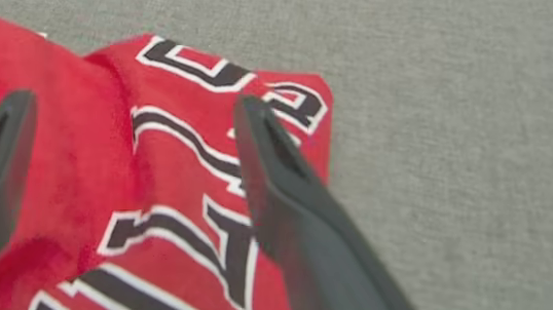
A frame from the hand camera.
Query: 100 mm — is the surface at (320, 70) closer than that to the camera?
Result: No.
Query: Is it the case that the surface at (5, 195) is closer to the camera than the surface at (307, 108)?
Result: Yes.
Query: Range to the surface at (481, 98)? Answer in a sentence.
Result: It's 223 mm away.
